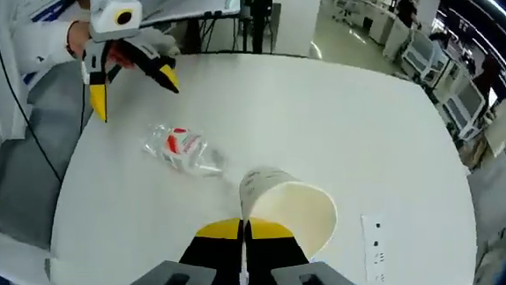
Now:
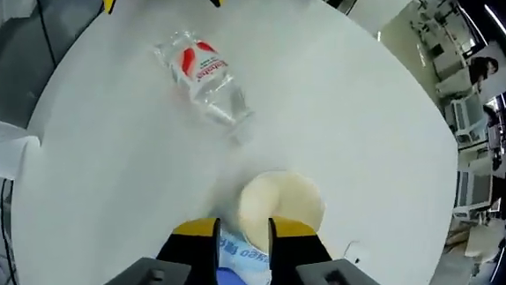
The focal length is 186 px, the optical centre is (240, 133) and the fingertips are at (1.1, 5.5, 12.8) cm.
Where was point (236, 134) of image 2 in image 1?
[226, 178]
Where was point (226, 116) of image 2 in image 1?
[214, 169]
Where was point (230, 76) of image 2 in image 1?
[205, 143]
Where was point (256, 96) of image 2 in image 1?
[232, 145]
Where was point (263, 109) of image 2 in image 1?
[241, 151]
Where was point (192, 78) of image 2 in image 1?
[181, 154]
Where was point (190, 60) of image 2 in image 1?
[174, 142]
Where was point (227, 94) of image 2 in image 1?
[209, 155]
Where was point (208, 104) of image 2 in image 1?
[199, 166]
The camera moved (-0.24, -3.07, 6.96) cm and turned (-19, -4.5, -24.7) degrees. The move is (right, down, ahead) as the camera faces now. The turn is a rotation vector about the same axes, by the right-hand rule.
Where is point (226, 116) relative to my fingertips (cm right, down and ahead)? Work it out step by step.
Same point in image 1: (214, 169)
Lens distortion: small
With the camera's turn undone = (214, 169) rotated by (19, 4.5, 24.7) degrees = (229, 98)
Shift in y = 98 - 116 = -18 px
Pixels from centre = 98 - 133 = -35 px
Depth = (focal length * move down - pixels from centre * move ahead) / shift = (186 * (-3.07) - (-35) * 6.96) / (-18) = (-571.02 - (-243.6)) / (-18) = -327.42 / (-18) = 18.2 cm
Right of the camera = (x - centre x) * depth / focal length = (226 - 240) * 18.2 / 186 = -1.4 cm
Down from the camera = (y - centre y) * depth / focal length = (116 - 133) * 18.2 / 186 = -1.7 cm
From the fingertips = (right, down, depth) - fingertips = (-1.4, -1.7, 18.2) - (1.1, 5.5, 12.8) = (-2.5, -7.2, 5.4) cm
Between the fingers? no
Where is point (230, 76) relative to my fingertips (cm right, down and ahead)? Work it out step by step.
Same point in image 1: (205, 143)
Lens distortion: small
With the camera's turn undone = (205, 143) rotated by (19, 4.5, 24.7) degrees = (231, 69)
Shift in y = 69 - 76 = -7 px, too small to triangulate
Depth ~ 17.9 cm
Right of the camera ~ -1.0 cm
Down from the camera ~ -5.7 cm
From the fingertips = (right, down, depth) - fingertips = (-1.0, -5.7, 17.9) - (1.1, 5.5, 12.8) = (-2.1, -11.2, 5.1) cm
Between the fingers? no
